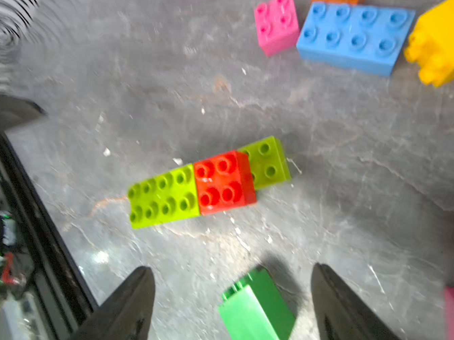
If the pink brick at pixel (275, 14) is towed to the right on screen, is it being pulled toward the blue brick at pixel (351, 36)? Return JSON.
Answer:
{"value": "yes"}
Suppose this photo were printed on window glass so it reads correctly from indoors. Seen from indoors, is the pink brick at pixel (275, 14) to the left or right of the blue brick at pixel (351, 36)? Return JSON.
Answer:
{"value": "left"}
